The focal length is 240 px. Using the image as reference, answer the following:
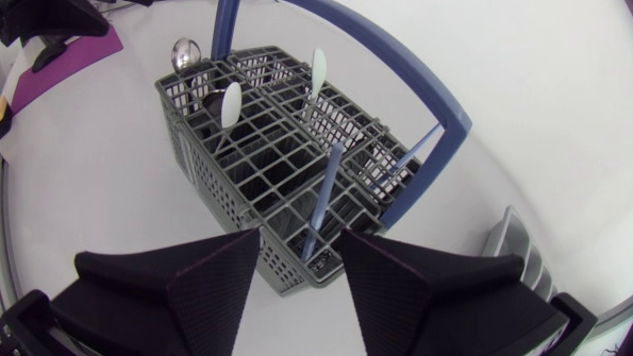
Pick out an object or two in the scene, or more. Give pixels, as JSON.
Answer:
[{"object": "blue-handled utensil", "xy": [323, 193]}]

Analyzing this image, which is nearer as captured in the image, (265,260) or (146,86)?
(265,260)

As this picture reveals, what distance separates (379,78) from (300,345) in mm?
550

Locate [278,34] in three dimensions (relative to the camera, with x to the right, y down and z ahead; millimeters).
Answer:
(-92, -360, 526)

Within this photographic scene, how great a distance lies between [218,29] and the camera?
183mm

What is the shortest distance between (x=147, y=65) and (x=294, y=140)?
0.398 m

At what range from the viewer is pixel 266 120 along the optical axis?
18.5 centimetres

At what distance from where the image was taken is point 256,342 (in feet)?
0.615

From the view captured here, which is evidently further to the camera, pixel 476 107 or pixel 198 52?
pixel 476 107

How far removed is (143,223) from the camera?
212mm

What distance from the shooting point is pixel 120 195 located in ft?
0.713

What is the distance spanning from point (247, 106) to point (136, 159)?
0.620 feet

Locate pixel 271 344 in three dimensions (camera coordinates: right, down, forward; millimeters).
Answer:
(-40, 162, 191)

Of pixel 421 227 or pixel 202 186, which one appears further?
pixel 421 227

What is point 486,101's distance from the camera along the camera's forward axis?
0.469 metres

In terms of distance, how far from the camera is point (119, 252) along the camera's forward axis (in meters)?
0.184

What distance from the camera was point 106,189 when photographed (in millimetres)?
212

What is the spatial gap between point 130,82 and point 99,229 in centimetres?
27.5
